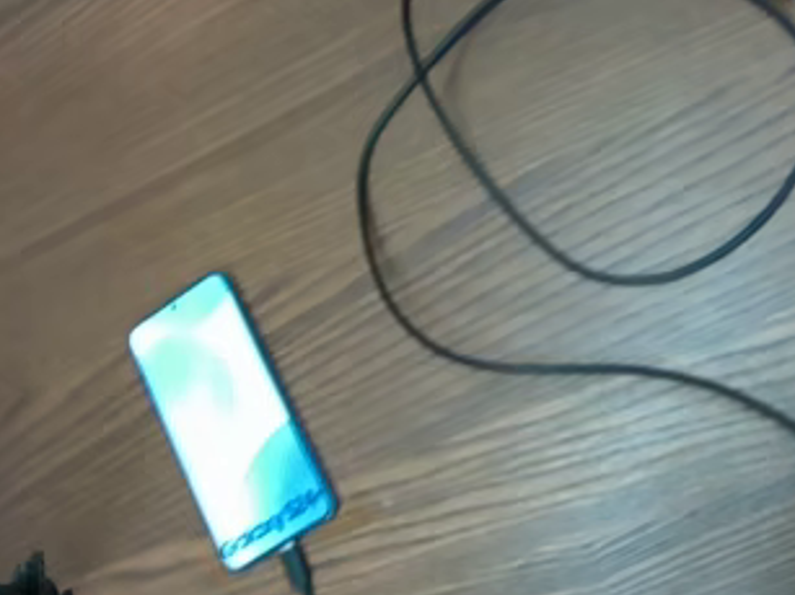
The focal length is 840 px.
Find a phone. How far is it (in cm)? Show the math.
Location: (255, 477)
Opposite edges: (171, 304), (287, 544)
Size in pixels = sqrt((287 - 171)^2 + (544 - 304)^2) = 267 px
Physical size: about 15.5 cm
Depth = focal length * physical size / size in pixels = 840 * 15.5 / 267 = 48.8 cm
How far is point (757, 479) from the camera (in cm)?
39.8
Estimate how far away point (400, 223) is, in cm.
46.5
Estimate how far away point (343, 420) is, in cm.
46.0
